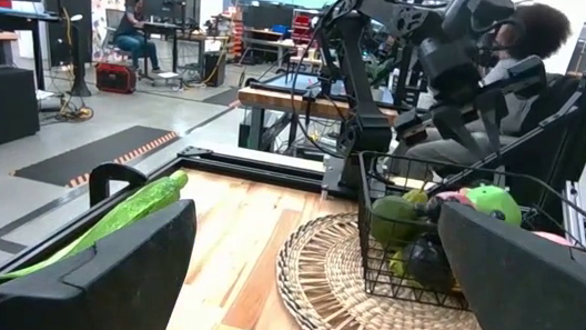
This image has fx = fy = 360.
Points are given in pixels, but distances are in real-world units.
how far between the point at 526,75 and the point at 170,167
61 centimeters
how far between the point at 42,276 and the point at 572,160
76 centimeters
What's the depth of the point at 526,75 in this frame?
43 centimeters
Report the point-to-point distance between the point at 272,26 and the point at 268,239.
504 centimeters
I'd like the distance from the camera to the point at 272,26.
511 centimeters
